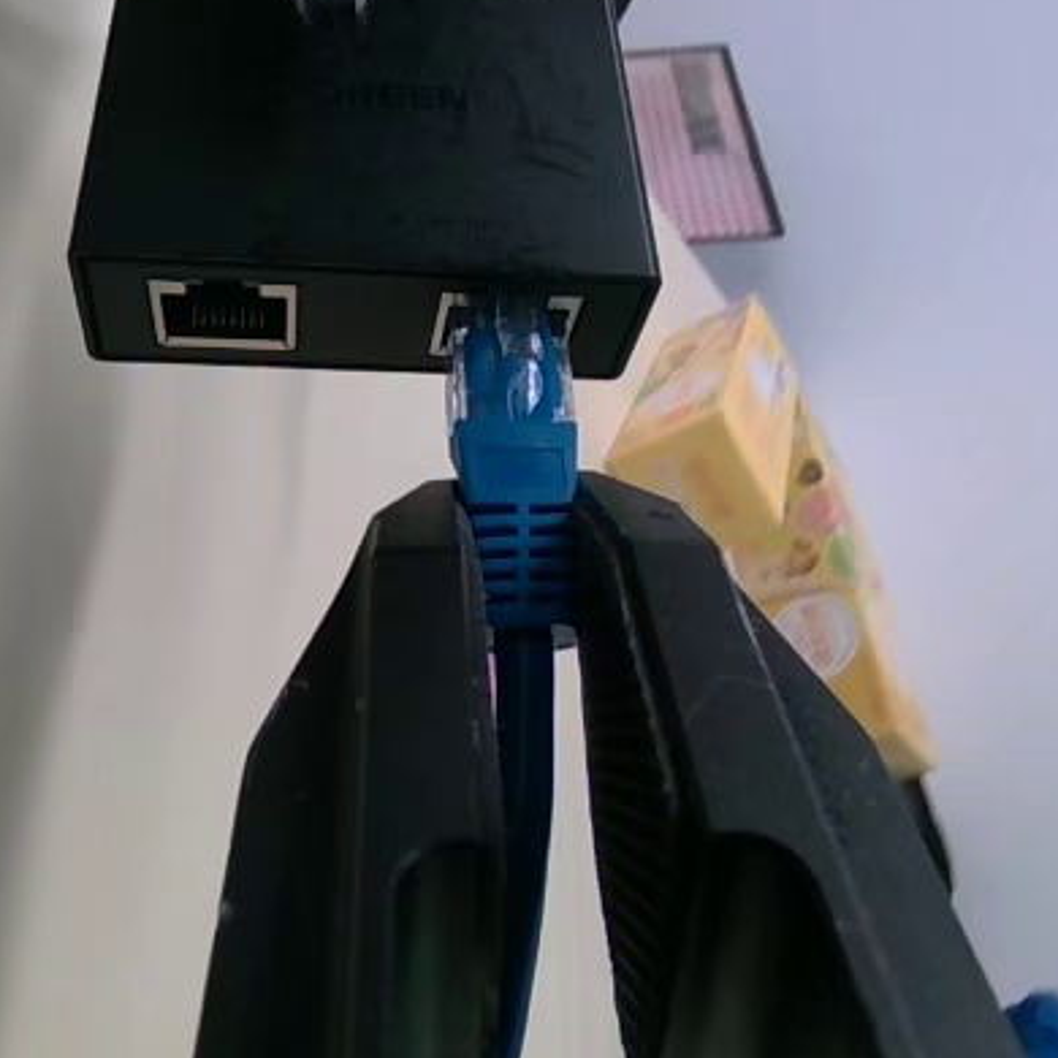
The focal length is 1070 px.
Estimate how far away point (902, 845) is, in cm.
6.2
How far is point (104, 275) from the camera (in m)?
0.11
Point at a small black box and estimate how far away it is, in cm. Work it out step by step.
Pixel: (302, 191)
Edges: (91, 150), (639, 170)
Apparent size = sqrt((639 - 91)**2 + (170 - 150)**2) = 548 px
Actual size ~ 6.3 cm
Distance from the camera = focal length * actual size / apparent size = 1070 * 6.3 / 548 = 12.3 cm
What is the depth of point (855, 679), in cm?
50.6
